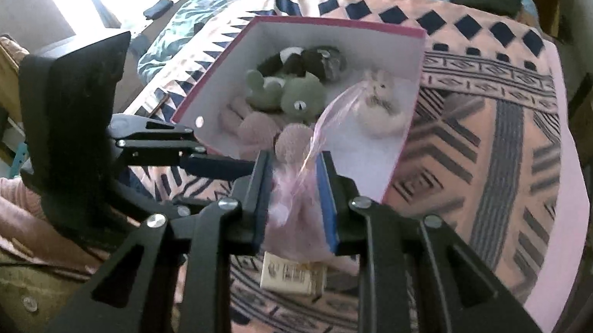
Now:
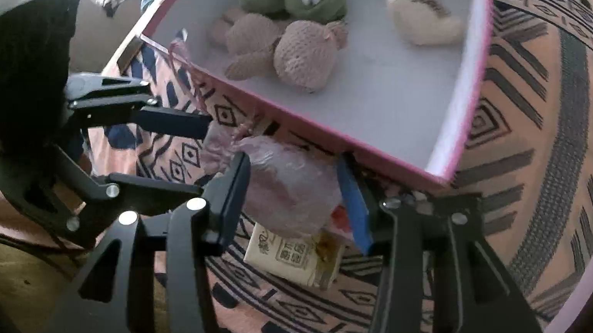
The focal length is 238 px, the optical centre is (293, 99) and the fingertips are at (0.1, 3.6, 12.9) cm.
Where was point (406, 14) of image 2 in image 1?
[367, 115]
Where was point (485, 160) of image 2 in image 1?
[423, 210]
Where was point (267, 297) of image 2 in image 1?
[273, 313]
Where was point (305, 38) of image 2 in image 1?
[297, 137]
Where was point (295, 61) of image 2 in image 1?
[291, 153]
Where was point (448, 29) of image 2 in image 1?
[397, 124]
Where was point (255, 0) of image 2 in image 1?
[258, 100]
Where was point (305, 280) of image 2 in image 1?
[305, 289]
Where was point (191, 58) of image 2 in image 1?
[206, 140]
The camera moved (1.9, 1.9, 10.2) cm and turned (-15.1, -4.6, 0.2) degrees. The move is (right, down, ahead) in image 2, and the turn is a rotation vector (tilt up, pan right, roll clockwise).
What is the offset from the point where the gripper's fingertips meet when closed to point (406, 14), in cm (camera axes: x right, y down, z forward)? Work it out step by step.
Match in image 1: (367, 115)
Lens distortion: too large to triangulate
Depth ≈ 16.7 cm
Right of the camera ≈ 9.2 cm
Down from the camera ≈ -6.8 cm
From the fingertips = (right, down, depth) - fingertips = (9.2, -6.8, 16.7) - (0.1, 3.6, 12.9) = (9.1, -10.4, 3.8) cm
Between the fingers? no
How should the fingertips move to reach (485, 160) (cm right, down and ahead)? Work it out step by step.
Match in image 1: (423, 210)
Lens distortion: too large to triangulate
Depth ≈ 14.3 cm
Right of the camera ≈ 15.9 cm
Down from the camera ≈ 5.1 cm
From the fingertips = (right, down, depth) - fingertips = (15.9, 5.1, 14.3) - (0.1, 3.6, 12.9) = (15.8, 1.5, 1.4) cm
Between the fingers? no
